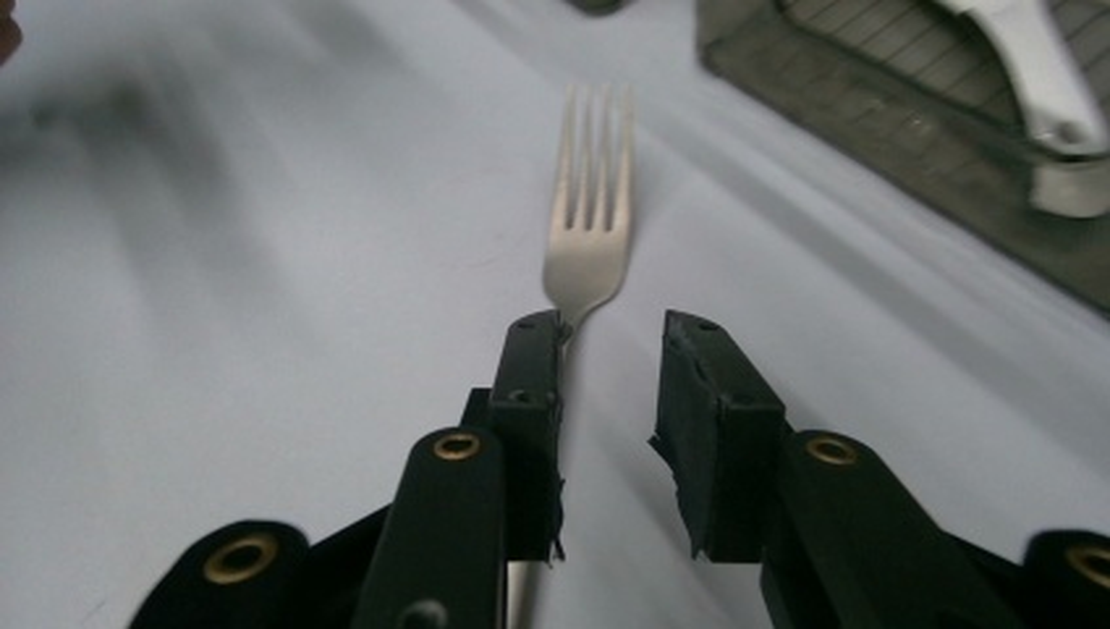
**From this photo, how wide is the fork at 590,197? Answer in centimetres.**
2.6 centimetres

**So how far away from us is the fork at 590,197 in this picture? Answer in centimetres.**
17.5 centimetres

